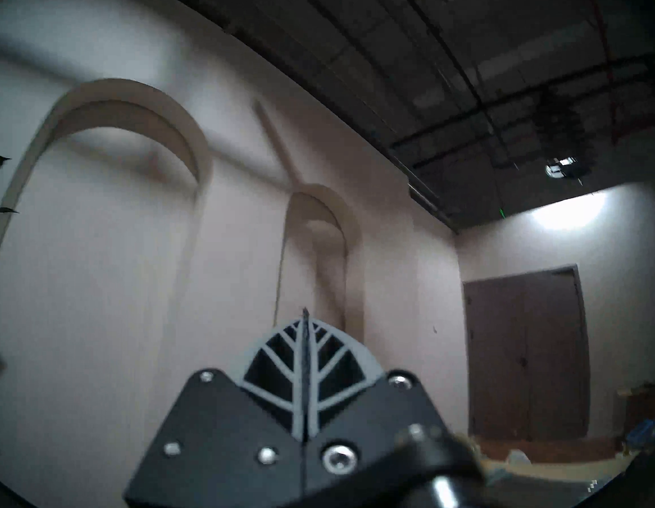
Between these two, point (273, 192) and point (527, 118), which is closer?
point (273, 192)

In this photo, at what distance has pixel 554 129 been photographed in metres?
1.66

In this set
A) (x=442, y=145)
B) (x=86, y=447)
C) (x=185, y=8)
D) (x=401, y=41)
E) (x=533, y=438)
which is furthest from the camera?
(x=442, y=145)

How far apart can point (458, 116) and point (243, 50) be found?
184.6 centimetres

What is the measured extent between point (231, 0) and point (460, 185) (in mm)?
4291

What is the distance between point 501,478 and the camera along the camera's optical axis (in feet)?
1.24

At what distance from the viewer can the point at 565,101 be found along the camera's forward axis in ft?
5.36

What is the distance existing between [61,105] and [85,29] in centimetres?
45.8

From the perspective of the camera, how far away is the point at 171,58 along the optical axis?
132.1 cm

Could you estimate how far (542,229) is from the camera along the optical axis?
361.1 cm

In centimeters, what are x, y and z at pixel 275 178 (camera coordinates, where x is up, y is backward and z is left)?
(48.1, -171.5, 32.9)

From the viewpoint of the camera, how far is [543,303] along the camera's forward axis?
3.32 metres

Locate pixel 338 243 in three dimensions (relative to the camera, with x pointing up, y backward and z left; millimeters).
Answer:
(85, -2335, -95)

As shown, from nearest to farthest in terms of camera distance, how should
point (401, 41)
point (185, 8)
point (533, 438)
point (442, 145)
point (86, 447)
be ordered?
point (86, 447) < point (185, 8) < point (401, 41) < point (533, 438) < point (442, 145)

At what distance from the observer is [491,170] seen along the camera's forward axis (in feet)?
13.78

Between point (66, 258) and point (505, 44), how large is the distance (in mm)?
3244

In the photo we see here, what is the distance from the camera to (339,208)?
7.456ft

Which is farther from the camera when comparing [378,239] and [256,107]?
[378,239]

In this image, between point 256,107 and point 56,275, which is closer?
point 56,275

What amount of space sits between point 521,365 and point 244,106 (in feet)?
13.64

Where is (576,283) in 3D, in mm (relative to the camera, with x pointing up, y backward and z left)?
(-388, -3085, -3110)

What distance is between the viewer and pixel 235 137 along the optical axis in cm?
155.1

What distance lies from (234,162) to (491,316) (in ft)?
12.74
